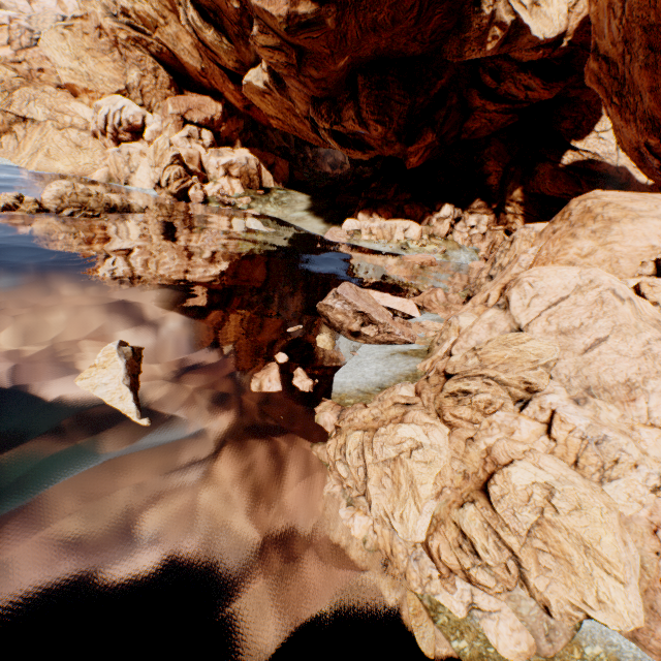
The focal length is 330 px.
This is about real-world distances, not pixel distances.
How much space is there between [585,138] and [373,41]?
30.1m

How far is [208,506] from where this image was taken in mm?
7395

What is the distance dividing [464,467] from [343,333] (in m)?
10.2

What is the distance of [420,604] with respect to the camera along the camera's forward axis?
6.23m

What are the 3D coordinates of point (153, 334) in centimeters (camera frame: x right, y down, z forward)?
(-737, 15, 1375)

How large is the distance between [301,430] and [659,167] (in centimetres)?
3569

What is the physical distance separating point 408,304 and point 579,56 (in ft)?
109

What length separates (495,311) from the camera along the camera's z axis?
365 inches

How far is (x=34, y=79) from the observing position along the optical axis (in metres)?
64.8

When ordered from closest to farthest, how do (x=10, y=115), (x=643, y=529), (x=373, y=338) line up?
(x=643, y=529), (x=373, y=338), (x=10, y=115)

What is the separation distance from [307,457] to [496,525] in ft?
15.9

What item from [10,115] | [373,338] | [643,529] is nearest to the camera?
[643,529]

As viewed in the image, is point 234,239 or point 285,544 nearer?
point 285,544

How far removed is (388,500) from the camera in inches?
272

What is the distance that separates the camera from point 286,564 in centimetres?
657

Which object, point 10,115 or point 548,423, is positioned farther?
point 10,115

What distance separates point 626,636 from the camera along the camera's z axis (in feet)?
18.6

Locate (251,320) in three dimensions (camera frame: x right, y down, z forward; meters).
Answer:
(-3.94, -0.49, 16.50)

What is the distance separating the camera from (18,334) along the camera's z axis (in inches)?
475

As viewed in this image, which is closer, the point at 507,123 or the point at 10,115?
the point at 507,123

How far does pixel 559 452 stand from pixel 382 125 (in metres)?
38.6

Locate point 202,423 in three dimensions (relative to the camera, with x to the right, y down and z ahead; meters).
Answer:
(-3.71, 2.72, 9.60)

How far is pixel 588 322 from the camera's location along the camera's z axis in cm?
770
